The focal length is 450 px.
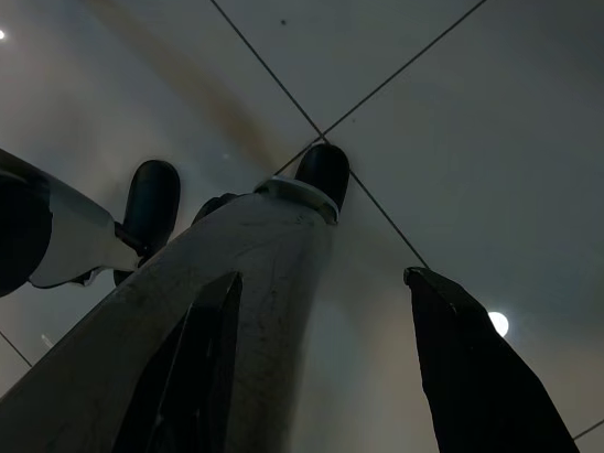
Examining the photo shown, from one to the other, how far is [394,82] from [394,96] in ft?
0.060

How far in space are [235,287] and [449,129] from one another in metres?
0.543

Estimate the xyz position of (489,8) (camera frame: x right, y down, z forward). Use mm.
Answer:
(237, -275, 565)

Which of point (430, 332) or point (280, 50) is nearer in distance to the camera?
point (430, 332)

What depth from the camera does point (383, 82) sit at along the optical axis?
1.915 feet

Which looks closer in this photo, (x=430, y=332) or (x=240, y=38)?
(x=430, y=332)

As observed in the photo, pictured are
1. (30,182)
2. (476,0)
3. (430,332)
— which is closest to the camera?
(430,332)

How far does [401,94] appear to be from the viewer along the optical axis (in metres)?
0.584

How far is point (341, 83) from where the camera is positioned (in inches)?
23.10

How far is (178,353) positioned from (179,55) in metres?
0.585

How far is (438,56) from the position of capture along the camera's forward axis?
57.6 cm

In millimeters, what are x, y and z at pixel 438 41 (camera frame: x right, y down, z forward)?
(174, -237, 572)

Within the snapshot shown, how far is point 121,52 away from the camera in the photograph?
1.937 feet

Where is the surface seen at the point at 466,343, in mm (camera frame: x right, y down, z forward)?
(30, 21, 83)

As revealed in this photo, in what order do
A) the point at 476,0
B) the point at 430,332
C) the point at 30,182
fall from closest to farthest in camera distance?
1. the point at 430,332
2. the point at 30,182
3. the point at 476,0

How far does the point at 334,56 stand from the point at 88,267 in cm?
39.4

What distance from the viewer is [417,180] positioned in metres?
0.596

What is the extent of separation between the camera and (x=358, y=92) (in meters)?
0.587

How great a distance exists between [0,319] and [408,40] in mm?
713

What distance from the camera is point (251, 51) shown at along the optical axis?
0.587 meters

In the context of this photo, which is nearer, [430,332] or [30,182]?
[430,332]

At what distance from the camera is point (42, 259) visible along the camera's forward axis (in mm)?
346

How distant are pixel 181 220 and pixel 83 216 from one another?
0.748 ft
